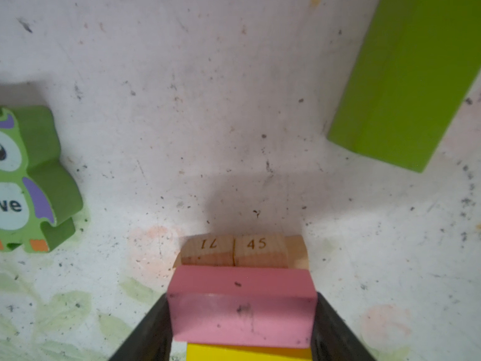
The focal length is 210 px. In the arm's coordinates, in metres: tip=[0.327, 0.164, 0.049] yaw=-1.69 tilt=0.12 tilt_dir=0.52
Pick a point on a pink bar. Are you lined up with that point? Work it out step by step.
Pink bar: at (241, 288)
Spot straight below the gripper: (239, 305)
Error right in the image ≈ 0.001 m
Error up in the image ≈ 0.014 m
Image right, in the arm's axes = (cos(yaw), sin(yaw)) = (cos(-1.69), sin(-1.69)) = (-0.119, -0.993)
Image up, in the arm's axes = (-sin(yaw), cos(yaw)) = (0.993, -0.119)
Move = error right × image right + error up × image up = 0.001 × (-0.119, -0.993) + 0.014 × (0.993, -0.119) = (0.014, -0.003) m
Target = tip + move = (0.327, 0.164) + (0.014, -0.003) = (0.341, 0.161) m
Distance to move = √(0.014² + (-0.003)²) = 0.014 m
Lined up (within 0.02 m)? 0.014 < 0.02, so yes
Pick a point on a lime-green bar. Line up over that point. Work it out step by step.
Lime-green bar: at (418, 73)
Spot straight below the gripper: (239, 305)
Error right in the image ≈ 0.058 m
Error up in the image ≈ 0.088 m
Image right, in the arm's axes = (cos(yaw), sin(yaw)) = (cos(-1.69), sin(-1.69)) = (-0.119, -0.993)
Image up, in the arm's axes = (-sin(yaw), cos(yaw)) = (0.993, -0.119)
Move = error right × image right + error up × image up = 0.058 × (-0.119, -0.993) + 0.088 × (0.993, -0.119) = (0.080, -0.068) m
Target = tip + move = (0.327, 0.164) + (0.080, -0.068) = (0.407, 0.096) m
Distance to move = √(0.080² + (-0.068)²) = 0.105 m
Lined up before the move (within 0.02 m)? 0.105 ≥ 0.02, so no
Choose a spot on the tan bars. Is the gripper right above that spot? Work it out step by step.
Tan bars: at (235, 250)
Spot straight below the gripper: (239, 305)
Error right in the image ≈ -0.003 m
Error up in the image ≈ 0.018 m
Image right, in the arm's axes = (cos(yaw), sin(yaw)) = (cos(-1.69), sin(-1.69)) = (-0.119, -0.993)
Image up, in the arm's axes = (-sin(yaw), cos(yaw)) = (0.993, -0.119)
Move = error right × image right + error up × image up = -0.003 × (-0.119, -0.993) + 0.018 × (0.993, -0.119) = (0.018, 0.001) m
Target = tip + move = (0.327, 0.164) + (0.018, 0.001) = (0.345, 0.165) m
Distance to move = √(0.018² + 0.001²) = 0.018 m
Lined up (within 0.02 m)? 0.018 < 0.02, so yes
